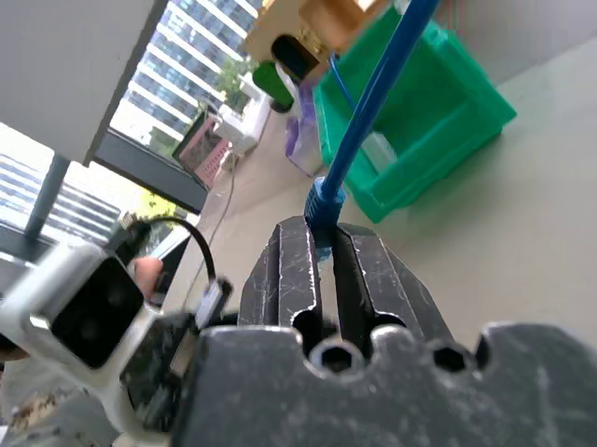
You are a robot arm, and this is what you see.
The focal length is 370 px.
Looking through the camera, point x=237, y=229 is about 0.60 metres away.
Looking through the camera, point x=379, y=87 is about 0.08 metres away.
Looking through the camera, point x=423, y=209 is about 0.29 metres away.
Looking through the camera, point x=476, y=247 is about 0.23 metres away.
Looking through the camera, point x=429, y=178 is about 0.28 metres away.
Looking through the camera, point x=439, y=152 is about 0.26 metres away.
